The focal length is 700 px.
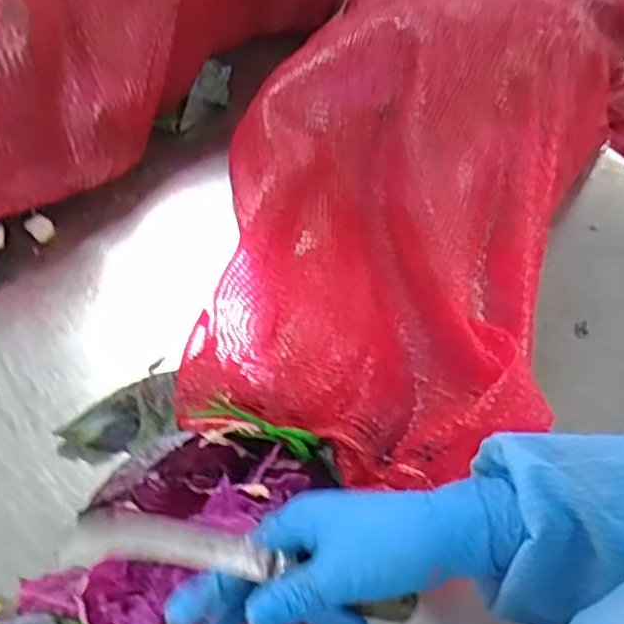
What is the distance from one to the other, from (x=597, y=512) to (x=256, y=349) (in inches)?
14.57

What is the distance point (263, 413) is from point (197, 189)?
419mm

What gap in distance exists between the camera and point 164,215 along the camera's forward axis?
36.31 inches

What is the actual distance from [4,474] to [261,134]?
0.442 metres

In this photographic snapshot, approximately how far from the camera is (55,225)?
36.44 inches

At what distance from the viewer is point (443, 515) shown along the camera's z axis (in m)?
0.367

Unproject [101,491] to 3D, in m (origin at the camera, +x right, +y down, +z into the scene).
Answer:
(-0.191, 0.165, 0.645)

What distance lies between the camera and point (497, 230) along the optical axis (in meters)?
0.724

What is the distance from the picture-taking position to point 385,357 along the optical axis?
75.1 cm

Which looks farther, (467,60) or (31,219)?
(31,219)

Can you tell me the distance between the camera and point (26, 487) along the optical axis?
712 mm

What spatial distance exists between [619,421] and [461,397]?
23.5cm

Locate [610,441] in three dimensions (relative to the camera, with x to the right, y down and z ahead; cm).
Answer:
(17.9, 7.8, 40.1)

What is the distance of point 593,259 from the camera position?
0.908m

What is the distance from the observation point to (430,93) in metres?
0.753

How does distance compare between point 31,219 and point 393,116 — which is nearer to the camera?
point 393,116

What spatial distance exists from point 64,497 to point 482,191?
0.526 meters

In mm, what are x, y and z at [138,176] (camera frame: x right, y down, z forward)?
(-233, -182, 990)

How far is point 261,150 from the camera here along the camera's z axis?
30.23 inches

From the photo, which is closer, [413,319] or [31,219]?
[413,319]

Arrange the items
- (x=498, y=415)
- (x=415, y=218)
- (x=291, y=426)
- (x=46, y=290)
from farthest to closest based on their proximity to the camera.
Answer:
(x=46, y=290)
(x=415, y=218)
(x=291, y=426)
(x=498, y=415)

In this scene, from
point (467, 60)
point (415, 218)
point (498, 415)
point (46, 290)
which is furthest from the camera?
point (46, 290)

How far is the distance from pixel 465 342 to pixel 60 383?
446mm
